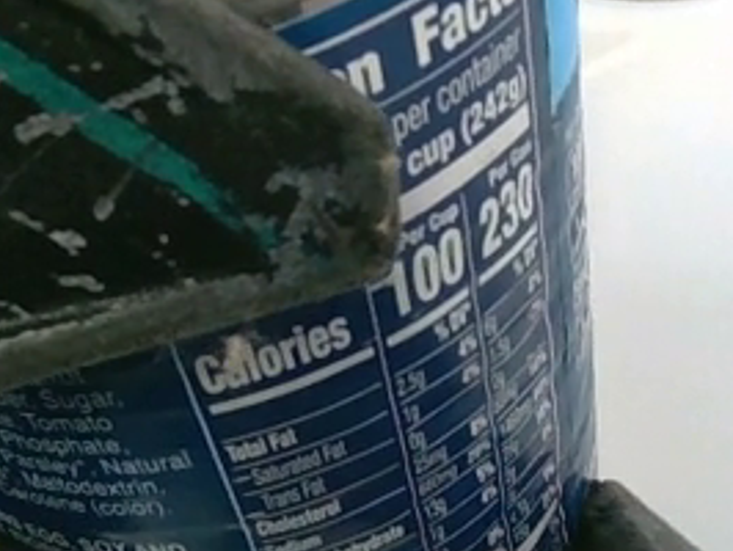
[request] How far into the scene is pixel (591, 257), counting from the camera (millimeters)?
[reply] Roughly 204 mm
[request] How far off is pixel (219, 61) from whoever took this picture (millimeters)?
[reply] Roughly 65 mm
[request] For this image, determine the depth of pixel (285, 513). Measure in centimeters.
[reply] Roughly 9.2 cm
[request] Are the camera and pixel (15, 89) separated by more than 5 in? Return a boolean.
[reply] False
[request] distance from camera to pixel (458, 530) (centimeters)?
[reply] Roughly 10.4 cm
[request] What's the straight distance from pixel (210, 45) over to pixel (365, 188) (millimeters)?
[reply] Roughly 14 mm
